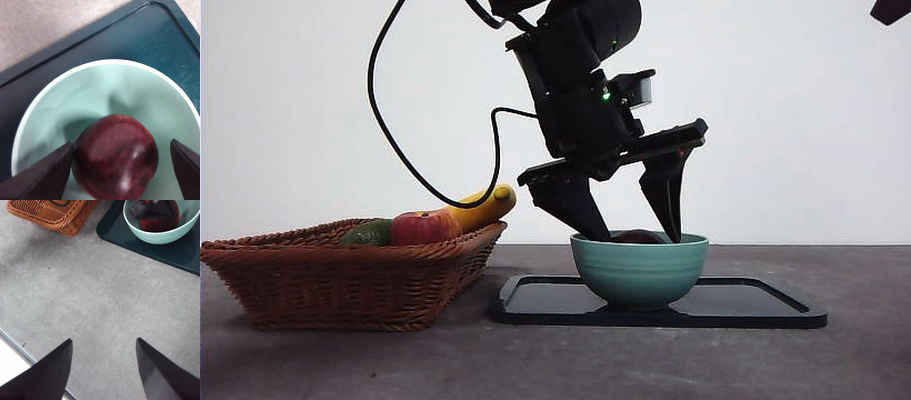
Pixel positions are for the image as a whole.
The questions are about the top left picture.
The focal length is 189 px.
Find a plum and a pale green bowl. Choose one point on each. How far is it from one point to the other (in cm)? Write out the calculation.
Plum: pixel (115, 156), depth ≈ 10.4 cm
Pale green bowl: pixel (165, 96), depth ≈ 14.4 cm
Gap in the image plane ≈ 5.0 cm
Depth gap = 14.4 - 10.4 = 4.0 cm
Distance = √(gap in the image plane² + depth gap²) = √(5.0² + 4.0²) = 6.4 cm
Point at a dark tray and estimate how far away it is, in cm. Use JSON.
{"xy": [186, 45], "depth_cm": 20.5}
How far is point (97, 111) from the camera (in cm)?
17.5
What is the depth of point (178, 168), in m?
0.11
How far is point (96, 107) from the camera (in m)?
0.17
